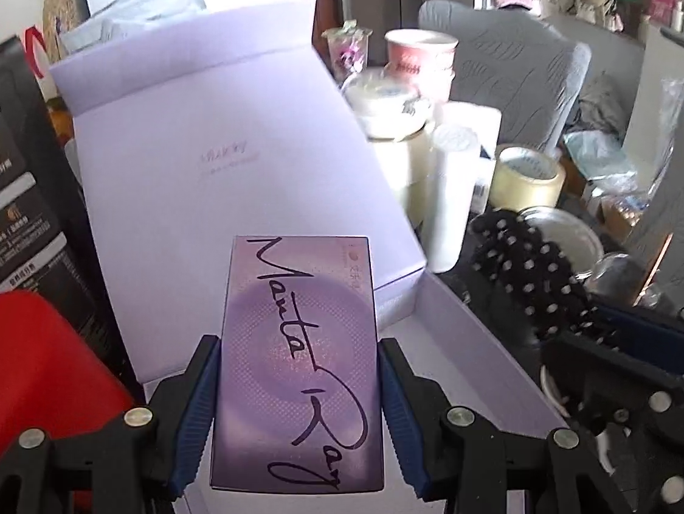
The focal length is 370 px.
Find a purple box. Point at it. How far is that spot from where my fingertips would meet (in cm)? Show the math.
Where the fingertips would meet: at (294, 345), depth ≈ 13.1 cm
Purple box: at (298, 403), depth ≈ 10.2 cm
Forward = object depth - fingertip depth = 10.2 - 13.1 = -2.9 cm
Right of the fingertips ≈ 0.1 cm
Down from the fingertips ≈ 1.0 cm
Total distance = sqrt(forward^2 + right^2 + down^2) = sqrt((-2.9)^2 + 0.1^2 + 1.0^2) = 3.1 cm
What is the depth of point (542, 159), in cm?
39.3
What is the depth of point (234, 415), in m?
0.10
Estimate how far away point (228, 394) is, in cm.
10.4
